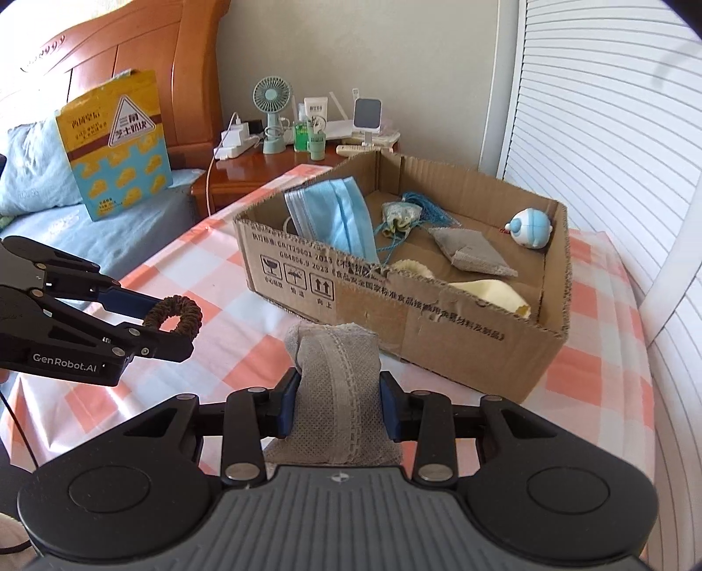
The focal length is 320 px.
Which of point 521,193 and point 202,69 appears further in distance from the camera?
point 202,69

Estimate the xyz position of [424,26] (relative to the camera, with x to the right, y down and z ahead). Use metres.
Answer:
(0.246, -0.786, 0.663)

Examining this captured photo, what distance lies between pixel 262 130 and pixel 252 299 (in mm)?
768

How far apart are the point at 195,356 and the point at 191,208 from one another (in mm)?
580

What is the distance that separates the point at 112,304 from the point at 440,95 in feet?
3.246

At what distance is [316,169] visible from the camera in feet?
1.758

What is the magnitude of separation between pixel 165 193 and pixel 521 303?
30.92 inches

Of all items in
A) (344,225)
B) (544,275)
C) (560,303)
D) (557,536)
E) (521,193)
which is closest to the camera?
(557,536)

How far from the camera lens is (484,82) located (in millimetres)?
746

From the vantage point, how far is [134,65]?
63.3 centimetres

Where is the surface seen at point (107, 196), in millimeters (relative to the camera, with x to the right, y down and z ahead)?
(-545, -248, 599)

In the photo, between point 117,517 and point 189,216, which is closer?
point 117,517

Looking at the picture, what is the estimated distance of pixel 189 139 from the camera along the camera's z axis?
76.9 cm

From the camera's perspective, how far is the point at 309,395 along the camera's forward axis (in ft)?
0.407

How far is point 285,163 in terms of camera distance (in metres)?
0.725

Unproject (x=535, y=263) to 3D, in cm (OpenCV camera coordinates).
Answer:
(21.5, -4.2, 31.0)

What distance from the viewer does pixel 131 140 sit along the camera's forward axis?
1.866 feet

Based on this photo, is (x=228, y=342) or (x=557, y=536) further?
(x=228, y=342)

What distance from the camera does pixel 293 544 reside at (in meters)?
0.039

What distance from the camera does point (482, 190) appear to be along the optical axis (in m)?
0.355

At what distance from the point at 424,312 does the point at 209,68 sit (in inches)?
34.57

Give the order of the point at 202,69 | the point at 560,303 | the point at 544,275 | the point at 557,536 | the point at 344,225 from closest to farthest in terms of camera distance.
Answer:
the point at 557,536 → the point at 560,303 → the point at 344,225 → the point at 544,275 → the point at 202,69

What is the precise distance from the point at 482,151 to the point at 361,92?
41.9 centimetres
